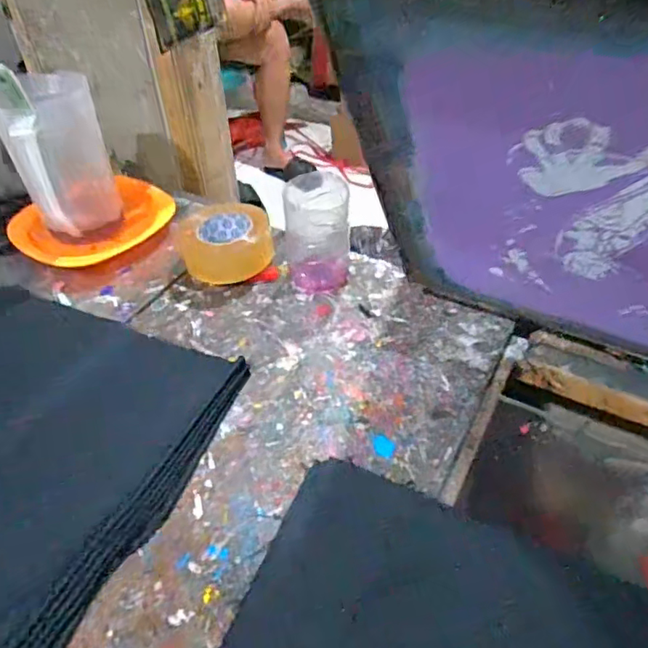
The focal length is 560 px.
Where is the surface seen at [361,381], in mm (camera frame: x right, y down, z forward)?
(43, 66, 638)

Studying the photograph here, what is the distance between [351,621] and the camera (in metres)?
0.480

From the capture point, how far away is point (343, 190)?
27.49 inches

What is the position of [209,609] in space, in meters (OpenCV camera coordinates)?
(-0.096, 0.240, 0.468)

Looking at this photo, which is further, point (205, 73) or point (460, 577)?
point (205, 73)

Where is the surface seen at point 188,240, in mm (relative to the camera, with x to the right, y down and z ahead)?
(-194, -119, 797)

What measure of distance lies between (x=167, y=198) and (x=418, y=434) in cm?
53.2

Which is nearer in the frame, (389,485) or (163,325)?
(389,485)

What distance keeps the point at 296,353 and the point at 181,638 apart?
12.66 inches

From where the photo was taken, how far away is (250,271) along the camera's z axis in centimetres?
78.1

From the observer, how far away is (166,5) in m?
0.731

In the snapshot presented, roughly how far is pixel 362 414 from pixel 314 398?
0.193ft

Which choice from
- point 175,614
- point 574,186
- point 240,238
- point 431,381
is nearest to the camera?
point 574,186

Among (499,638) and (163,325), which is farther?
(163,325)

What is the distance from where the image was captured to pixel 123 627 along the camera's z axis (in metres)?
0.458

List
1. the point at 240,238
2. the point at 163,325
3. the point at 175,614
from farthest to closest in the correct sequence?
1. the point at 240,238
2. the point at 163,325
3. the point at 175,614

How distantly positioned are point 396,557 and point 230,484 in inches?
6.76

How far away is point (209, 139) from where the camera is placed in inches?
35.72

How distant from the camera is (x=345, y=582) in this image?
0.496m

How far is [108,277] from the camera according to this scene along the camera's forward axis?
2.534 feet

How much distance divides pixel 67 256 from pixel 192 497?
41.2 cm

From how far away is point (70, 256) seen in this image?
771mm

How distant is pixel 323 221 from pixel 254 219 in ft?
0.455
